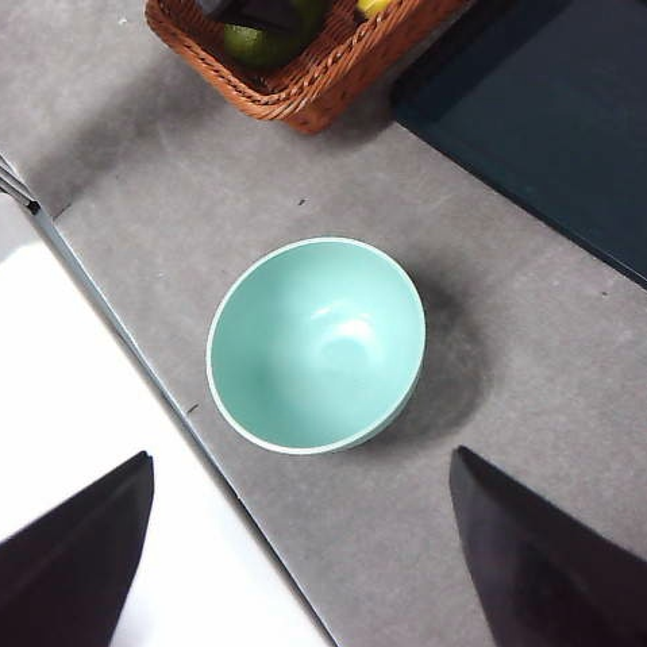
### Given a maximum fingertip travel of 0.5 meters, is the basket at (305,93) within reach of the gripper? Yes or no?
yes

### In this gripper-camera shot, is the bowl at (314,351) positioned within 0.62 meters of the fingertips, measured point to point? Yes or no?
yes

